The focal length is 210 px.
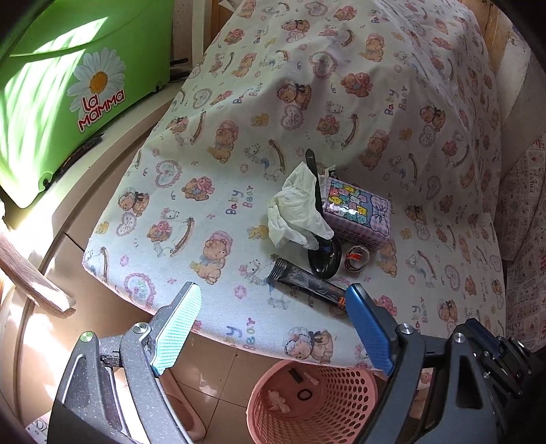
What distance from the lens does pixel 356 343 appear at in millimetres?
140

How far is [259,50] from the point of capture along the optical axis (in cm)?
20.1

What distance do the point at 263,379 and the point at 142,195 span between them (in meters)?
0.32

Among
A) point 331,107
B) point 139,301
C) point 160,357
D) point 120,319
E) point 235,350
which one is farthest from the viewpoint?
point 235,350

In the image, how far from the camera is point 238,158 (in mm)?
220

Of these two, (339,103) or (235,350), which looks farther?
(235,350)

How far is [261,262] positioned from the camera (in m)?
0.17

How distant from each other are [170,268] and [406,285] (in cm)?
22.1

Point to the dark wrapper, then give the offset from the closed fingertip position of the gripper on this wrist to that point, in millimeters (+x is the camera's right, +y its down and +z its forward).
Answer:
(309, 283), offset (30, 9, 29)

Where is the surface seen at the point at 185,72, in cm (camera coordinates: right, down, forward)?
(-19.3, -34.9, 34.6)

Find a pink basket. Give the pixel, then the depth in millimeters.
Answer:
(327, 403), 384 millimeters

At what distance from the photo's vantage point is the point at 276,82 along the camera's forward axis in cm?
17.6

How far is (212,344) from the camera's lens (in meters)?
0.48

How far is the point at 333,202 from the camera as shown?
0.18 metres

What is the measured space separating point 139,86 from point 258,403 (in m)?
0.69

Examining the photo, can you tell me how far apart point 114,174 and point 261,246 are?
0.840ft

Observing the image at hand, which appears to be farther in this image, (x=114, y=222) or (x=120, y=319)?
(x=120, y=319)

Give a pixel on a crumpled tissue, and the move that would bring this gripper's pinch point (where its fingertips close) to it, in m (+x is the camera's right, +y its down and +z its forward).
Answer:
[296,208], offset (0.022, -0.051, 0.046)

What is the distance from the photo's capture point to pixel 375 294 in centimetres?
16.6

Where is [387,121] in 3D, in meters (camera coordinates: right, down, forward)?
(0.126, -0.116, 0.180)

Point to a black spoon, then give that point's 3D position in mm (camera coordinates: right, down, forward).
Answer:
(326, 259), at (45, 26, 166)

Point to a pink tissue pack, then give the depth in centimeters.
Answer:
(359, 213), 17.7 centimeters

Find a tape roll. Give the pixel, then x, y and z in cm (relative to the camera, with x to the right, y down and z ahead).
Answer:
(356, 258), at (7.2, 2.6, 16.7)
